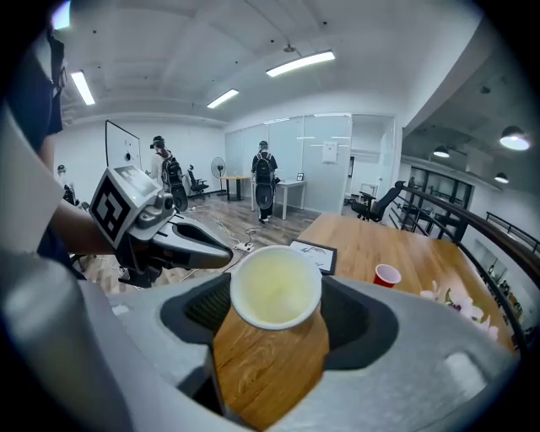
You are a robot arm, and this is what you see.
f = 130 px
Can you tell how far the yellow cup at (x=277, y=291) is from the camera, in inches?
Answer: 3.6 inches
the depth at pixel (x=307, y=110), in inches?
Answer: 102.2 inches
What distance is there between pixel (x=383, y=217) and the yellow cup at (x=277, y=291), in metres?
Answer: 3.444 metres
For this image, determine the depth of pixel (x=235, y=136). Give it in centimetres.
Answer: 412.9 centimetres
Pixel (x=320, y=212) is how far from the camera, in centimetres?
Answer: 320.0 centimetres
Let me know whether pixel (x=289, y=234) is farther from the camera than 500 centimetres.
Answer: no
